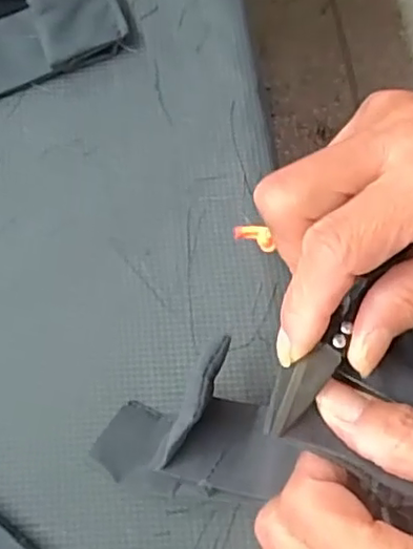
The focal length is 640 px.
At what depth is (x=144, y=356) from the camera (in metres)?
0.327

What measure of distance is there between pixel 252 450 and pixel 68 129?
0.210 metres

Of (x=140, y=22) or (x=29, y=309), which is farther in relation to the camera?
(x=140, y=22)

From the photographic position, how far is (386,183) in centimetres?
17.7

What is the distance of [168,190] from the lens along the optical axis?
353mm

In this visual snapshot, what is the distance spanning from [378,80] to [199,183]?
1089mm

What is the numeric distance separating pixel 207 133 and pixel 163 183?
0.039 m

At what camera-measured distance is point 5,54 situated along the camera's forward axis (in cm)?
36.5

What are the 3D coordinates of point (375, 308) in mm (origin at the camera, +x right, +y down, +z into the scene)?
(50, 10, 195)

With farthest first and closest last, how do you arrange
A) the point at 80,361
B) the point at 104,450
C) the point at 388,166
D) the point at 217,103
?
the point at 217,103 → the point at 80,361 → the point at 104,450 → the point at 388,166

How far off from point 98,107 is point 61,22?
5.4 centimetres

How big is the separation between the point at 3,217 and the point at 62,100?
79 mm

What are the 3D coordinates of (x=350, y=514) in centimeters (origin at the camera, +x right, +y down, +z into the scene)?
(3.9, 6.6, 18.1)

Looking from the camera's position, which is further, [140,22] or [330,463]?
[140,22]

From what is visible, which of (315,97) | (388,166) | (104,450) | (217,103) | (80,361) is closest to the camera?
(388,166)

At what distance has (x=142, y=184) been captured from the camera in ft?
1.161

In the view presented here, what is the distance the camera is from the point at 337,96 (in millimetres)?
1293

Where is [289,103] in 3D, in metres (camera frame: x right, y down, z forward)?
(0.166, -0.347, 1.297)

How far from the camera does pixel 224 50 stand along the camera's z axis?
37.3 centimetres

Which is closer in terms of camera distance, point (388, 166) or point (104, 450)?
point (388, 166)

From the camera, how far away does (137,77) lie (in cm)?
37.5

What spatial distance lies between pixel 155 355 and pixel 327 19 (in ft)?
4.004

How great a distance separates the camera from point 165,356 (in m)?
0.327
